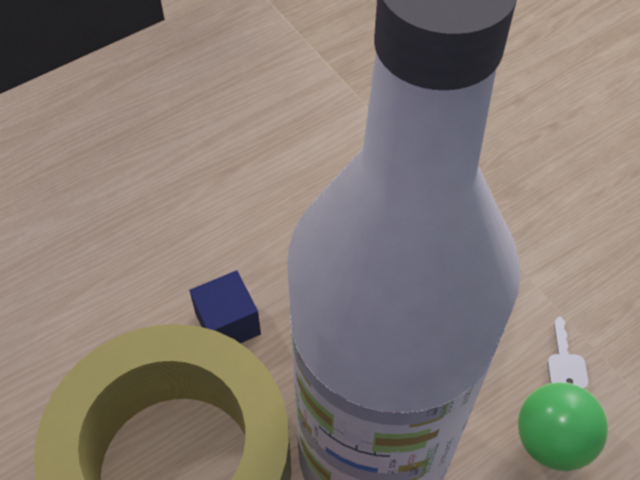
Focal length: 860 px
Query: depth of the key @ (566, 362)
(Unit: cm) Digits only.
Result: 46
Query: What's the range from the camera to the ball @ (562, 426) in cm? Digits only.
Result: 40
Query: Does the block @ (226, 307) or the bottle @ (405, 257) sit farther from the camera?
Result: block
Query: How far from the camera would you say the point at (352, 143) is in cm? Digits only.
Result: 54
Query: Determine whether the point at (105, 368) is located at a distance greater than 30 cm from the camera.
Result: Yes.
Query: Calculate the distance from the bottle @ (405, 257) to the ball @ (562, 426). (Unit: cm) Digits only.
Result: 20
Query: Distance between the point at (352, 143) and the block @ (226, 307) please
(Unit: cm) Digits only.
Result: 15
